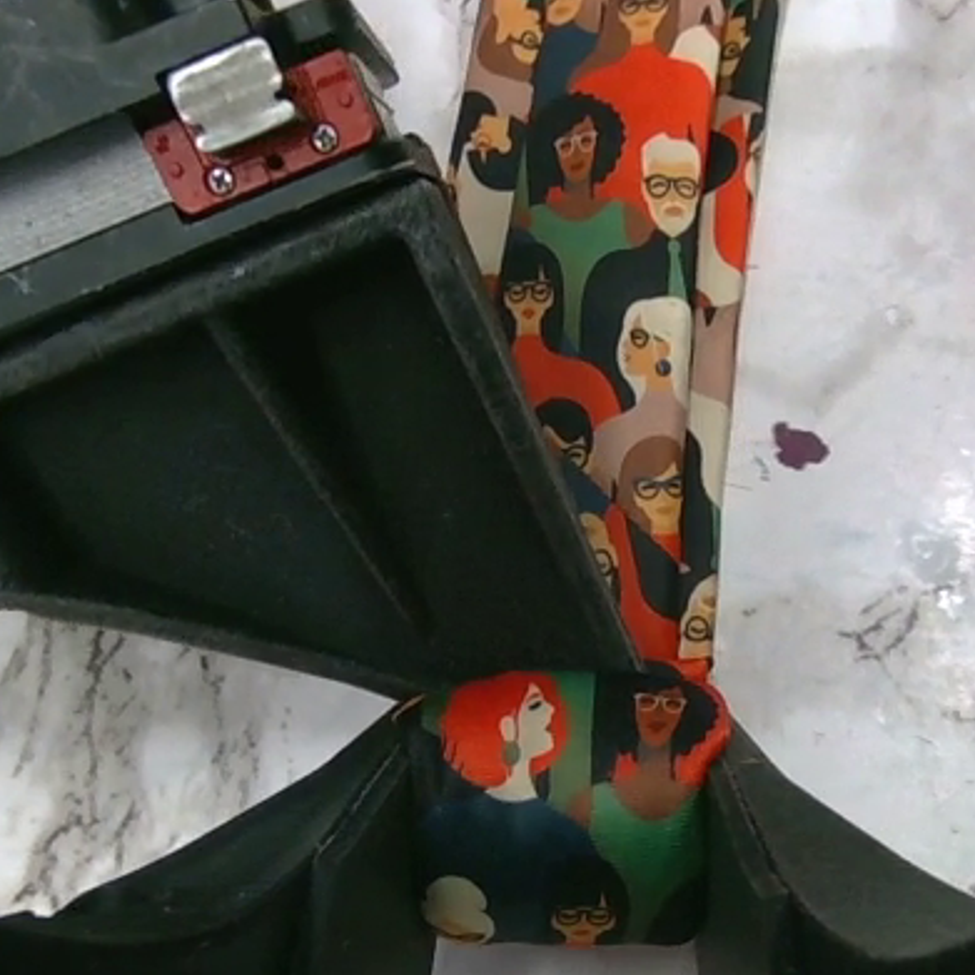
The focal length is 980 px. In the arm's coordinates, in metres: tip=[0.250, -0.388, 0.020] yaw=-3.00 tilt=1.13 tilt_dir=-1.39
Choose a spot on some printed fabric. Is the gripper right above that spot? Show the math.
Printed fabric: at (604, 160)
Where the gripper would land: (566, 725)
Gap right in the picture ≈ 0.007 m
Gap up in the picture ≈ 0.087 m
Picture right, in the arm's axes = (cos(yaw), sin(yaw)) = (cos(-3.00), sin(-3.00)) = (-0.990, -0.141)
Picture up, in the arm's axes = (-sin(yaw), cos(yaw)) = (0.141, -0.990)
Move = gap right × picture right + gap up × picture up = 0.007 × (-0.990, -0.141) + 0.087 × (0.141, -0.990) = (0.005, -0.087) m
Goal = tip + move = (0.250, -0.388) + (0.005, -0.087) = (0.255, -0.475) m
Length of the move = √(0.005² + (-0.087)²) = 0.087 m
Lined up (within 0.02 m)? 0.087 ≥ 0.02, so no
